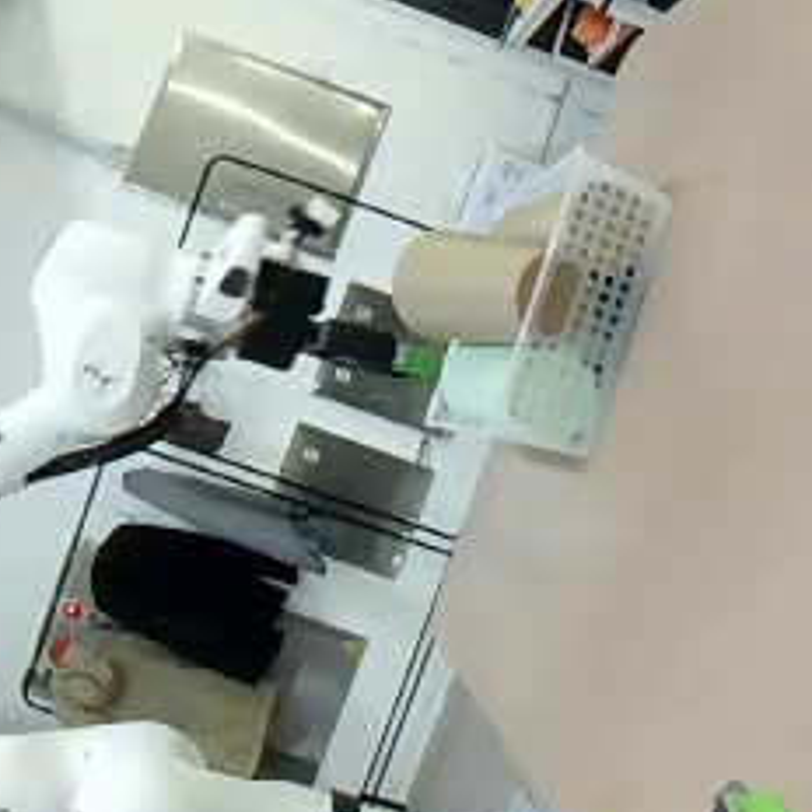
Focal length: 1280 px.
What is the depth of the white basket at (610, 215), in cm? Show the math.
Real size ≈ 19.0 cm
Edge pixels: (507, 438), (609, 170)
Size in pixels = √((609 − 507)² + (438 − 170)²) = 287 px
Depth = focal length × real size ÷ size in pixels = 1280 × 19.0 ÷ 287 = 84.7 cm
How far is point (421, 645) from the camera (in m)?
4.299
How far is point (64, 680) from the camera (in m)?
3.970
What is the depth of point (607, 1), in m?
2.994
